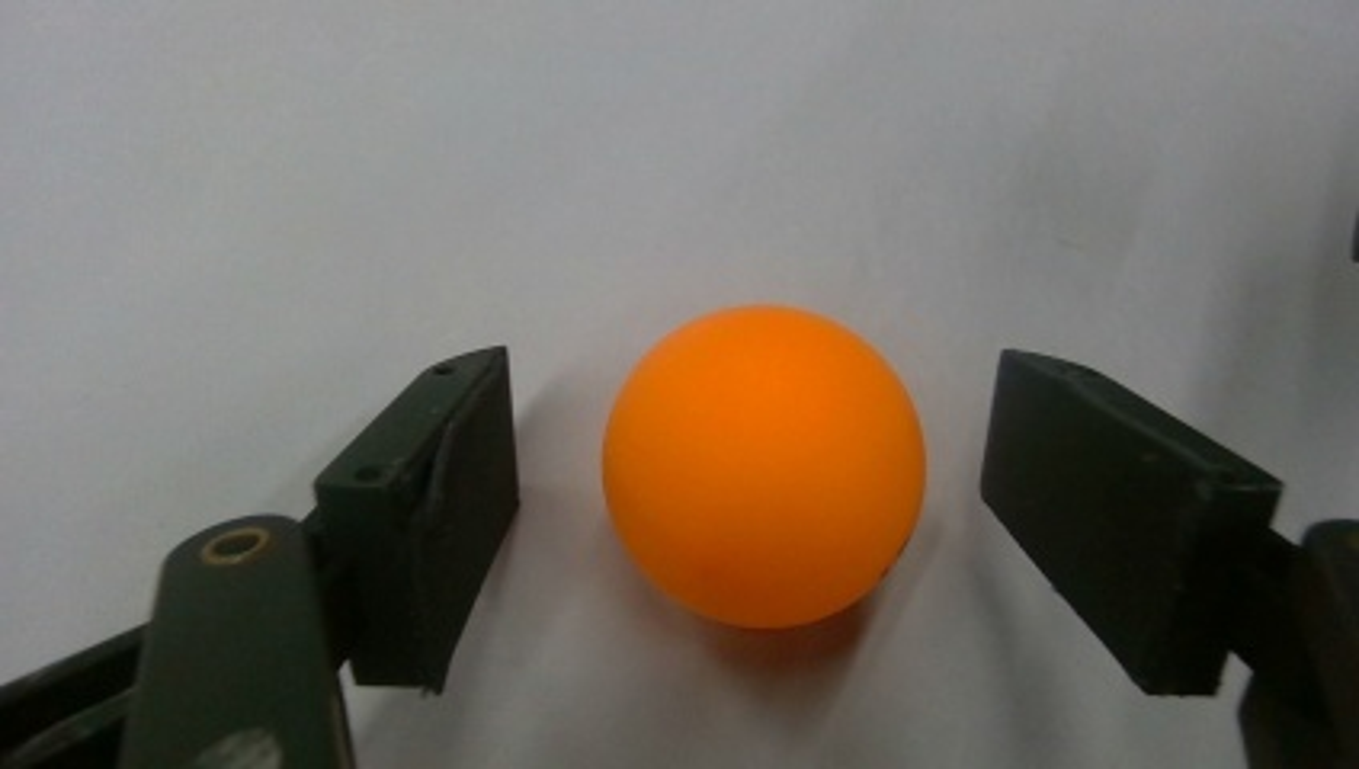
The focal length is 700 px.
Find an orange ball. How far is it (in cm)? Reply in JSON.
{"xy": [764, 466], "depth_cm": 7.3}
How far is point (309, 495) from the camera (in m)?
0.100
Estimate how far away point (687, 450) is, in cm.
7.5
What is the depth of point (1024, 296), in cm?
13.5
